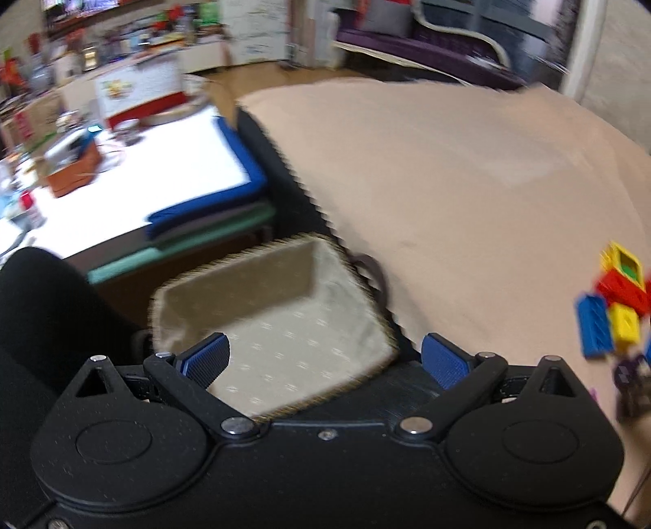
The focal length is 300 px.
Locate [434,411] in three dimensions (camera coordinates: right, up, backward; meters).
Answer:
(0.026, -0.035, -0.065)

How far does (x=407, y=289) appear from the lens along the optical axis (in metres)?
0.314

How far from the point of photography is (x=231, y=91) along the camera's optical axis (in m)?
1.649

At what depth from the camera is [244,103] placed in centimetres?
58.0

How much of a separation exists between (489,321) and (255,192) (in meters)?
0.400

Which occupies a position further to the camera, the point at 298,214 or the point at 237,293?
the point at 298,214

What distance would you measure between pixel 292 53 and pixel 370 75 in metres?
0.748

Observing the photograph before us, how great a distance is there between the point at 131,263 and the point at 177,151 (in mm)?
286

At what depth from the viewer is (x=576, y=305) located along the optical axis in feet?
0.880

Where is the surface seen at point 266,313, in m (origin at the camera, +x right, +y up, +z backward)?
(-0.081, -0.061, -0.393)

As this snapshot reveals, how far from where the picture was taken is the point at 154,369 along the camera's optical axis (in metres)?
0.081

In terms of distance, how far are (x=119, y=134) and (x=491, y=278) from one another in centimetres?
89.1

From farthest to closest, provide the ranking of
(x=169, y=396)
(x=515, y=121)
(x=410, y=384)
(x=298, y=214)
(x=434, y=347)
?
(x=515, y=121) → (x=298, y=214) → (x=410, y=384) → (x=434, y=347) → (x=169, y=396)

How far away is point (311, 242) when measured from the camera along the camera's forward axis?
1.198ft

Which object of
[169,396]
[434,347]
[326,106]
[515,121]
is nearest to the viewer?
[169,396]

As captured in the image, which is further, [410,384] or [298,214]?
[298,214]

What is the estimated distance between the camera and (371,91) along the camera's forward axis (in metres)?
0.661

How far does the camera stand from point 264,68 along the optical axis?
2.034 meters

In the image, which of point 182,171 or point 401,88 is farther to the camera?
point 401,88

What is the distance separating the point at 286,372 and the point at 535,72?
5.783 ft

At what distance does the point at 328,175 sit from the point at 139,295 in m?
0.384

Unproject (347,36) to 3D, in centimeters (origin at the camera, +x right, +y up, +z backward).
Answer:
(14.6, 167.7, -173.7)

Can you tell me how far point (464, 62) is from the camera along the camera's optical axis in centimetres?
126.5
